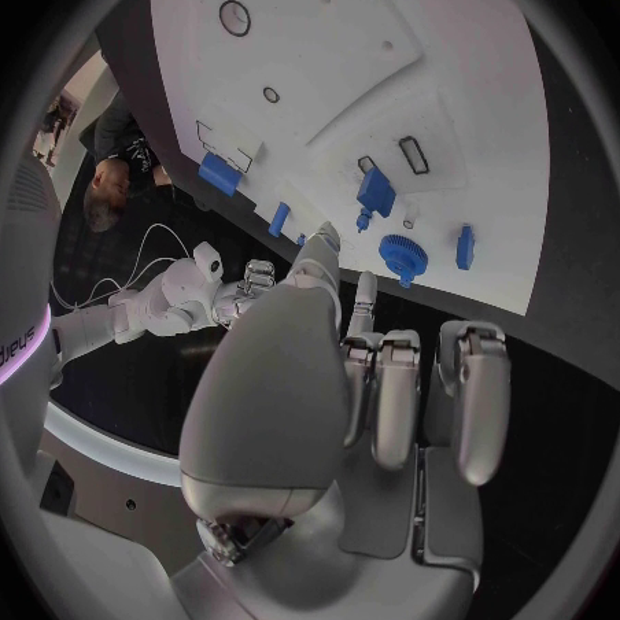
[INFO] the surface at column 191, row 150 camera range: 23 centimetres
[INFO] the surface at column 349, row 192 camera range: 16 centimetres
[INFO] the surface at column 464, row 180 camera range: 8 centimetres
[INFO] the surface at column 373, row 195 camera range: 12 centimetres
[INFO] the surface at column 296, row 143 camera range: 13 centimetres
